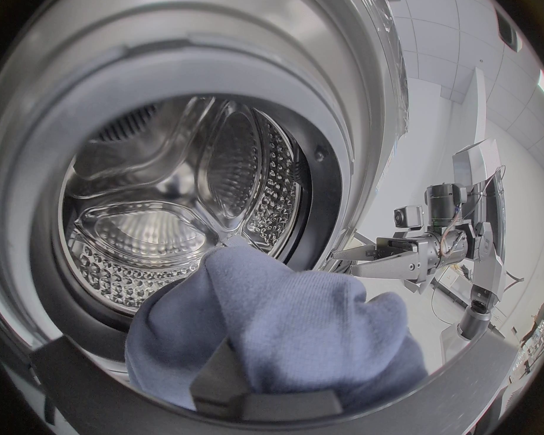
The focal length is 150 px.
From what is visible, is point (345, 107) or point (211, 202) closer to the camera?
point (345, 107)

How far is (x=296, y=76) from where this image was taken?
0.201ft

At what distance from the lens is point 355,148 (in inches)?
5.85

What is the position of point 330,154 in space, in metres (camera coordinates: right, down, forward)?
(0.048, -0.051, 0.115)

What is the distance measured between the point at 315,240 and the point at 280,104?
0.195 metres

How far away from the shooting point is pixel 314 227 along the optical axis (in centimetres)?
22.1

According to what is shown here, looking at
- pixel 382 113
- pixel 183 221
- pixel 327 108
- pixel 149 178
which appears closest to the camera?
pixel 327 108

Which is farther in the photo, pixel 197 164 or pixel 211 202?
pixel 211 202

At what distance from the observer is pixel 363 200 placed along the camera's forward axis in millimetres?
242

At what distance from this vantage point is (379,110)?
0.129m

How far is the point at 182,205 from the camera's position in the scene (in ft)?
1.122

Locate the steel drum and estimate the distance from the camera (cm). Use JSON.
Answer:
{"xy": [165, 212], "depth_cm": 32.9}

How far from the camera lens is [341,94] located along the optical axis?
95 mm

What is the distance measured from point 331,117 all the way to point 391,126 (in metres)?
0.172

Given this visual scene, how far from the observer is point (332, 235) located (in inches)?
8.12

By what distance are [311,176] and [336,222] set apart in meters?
0.067

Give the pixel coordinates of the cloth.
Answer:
(295, 318)

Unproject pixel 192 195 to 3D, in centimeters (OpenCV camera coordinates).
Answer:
(-19.3, -5.3, 34.5)

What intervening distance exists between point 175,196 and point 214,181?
0.330 feet
